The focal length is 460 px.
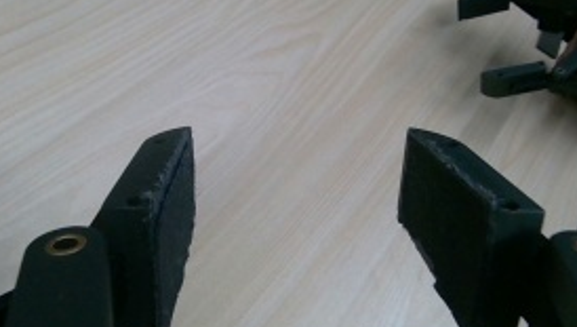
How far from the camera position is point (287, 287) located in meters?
0.256

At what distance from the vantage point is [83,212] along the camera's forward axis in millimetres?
236

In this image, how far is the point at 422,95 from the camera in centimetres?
36.0

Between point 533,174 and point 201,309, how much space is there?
27.0 centimetres

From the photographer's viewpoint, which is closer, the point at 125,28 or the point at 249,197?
the point at 249,197

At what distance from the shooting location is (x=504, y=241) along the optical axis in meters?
0.073

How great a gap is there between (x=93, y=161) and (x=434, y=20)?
31.4 centimetres

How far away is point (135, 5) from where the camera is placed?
1.013 ft

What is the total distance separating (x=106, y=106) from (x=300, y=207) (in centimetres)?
13.2

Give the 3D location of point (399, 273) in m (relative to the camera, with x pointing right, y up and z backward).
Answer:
(0.066, -0.065, -0.283)

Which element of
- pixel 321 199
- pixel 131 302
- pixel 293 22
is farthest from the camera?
pixel 293 22

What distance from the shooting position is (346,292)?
0.876ft

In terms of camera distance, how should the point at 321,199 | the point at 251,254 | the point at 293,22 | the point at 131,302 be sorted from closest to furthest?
the point at 131,302 < the point at 251,254 < the point at 321,199 < the point at 293,22

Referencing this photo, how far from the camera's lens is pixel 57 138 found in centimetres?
24.9

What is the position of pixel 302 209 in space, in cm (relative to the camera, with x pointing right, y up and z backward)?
(0.8, -2.8, -28.1)

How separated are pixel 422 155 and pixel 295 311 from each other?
0.180 meters

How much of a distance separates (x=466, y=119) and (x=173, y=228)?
0.327 meters

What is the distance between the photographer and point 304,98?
32.1cm

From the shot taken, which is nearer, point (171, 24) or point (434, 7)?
point (171, 24)

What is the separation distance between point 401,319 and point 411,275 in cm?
2.8

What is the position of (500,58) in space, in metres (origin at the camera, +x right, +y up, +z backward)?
(0.188, 0.094, -0.413)

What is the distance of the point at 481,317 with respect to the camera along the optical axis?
0.254ft
